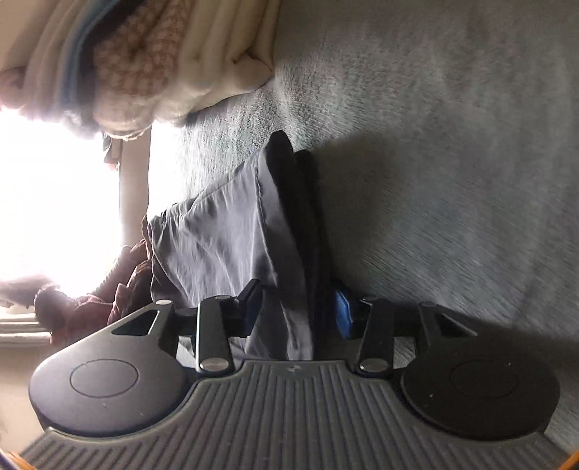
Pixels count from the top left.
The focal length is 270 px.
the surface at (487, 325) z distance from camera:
83 millimetres.
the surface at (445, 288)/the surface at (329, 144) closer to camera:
The surface at (445, 288).
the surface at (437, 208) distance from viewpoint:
102 millimetres.
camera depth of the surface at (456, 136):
91 millimetres.
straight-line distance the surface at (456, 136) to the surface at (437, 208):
32 millimetres.
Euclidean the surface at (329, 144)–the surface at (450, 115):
73 millimetres.
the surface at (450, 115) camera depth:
91 millimetres.
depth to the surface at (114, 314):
824 millimetres.
